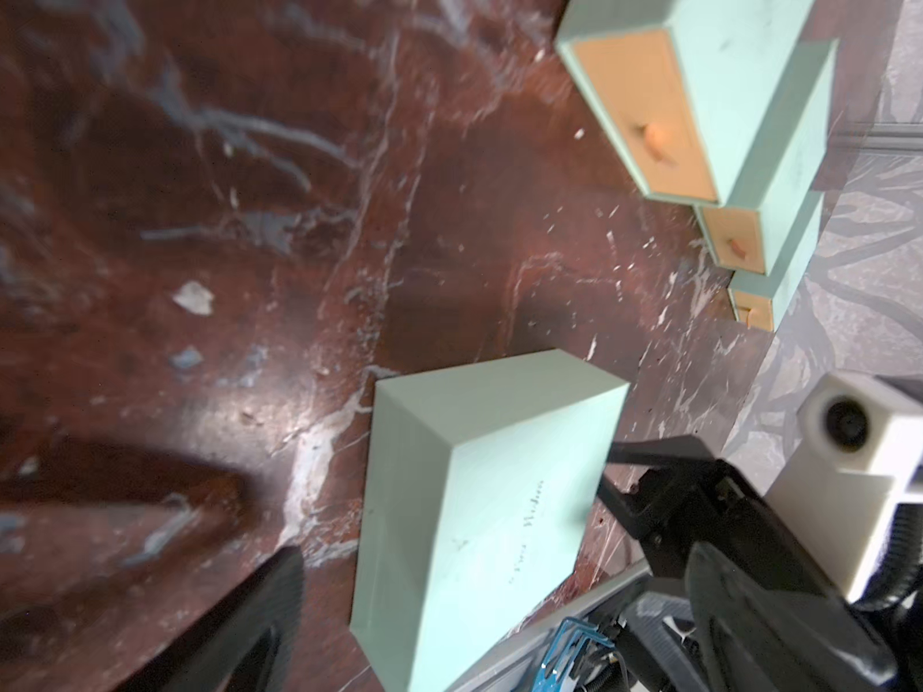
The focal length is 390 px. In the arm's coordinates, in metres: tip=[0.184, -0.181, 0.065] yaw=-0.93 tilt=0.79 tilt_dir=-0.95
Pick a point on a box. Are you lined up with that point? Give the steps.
Box: pixel (468, 509)
Going straight down, the gripper lands at: (461, 532)
Error right in the picture ≈ 0.004 m
Error up in the picture ≈ 0.005 m
Picture right, in the arm's axes = (cos(yaw), sin(yaw)) = (cos(-0.93), sin(-0.93)) = (0.598, -0.802)
Picture up, in the arm's axes = (-sin(yaw), cos(yaw)) = (0.802, 0.598)
Move = error right × picture right + error up × picture up = 0.004 × (0.598, -0.802) + 0.005 × (0.802, 0.598) = (0.006, 0.000) m
Target = tip + move = (0.184, -0.181) + (0.006, 0.000) = (0.190, -0.181) m
Length of the move = √(0.006² + 0.000²) = 0.006 m
Lined up (within 0.02 m)? 0.006 < 0.02, so yes
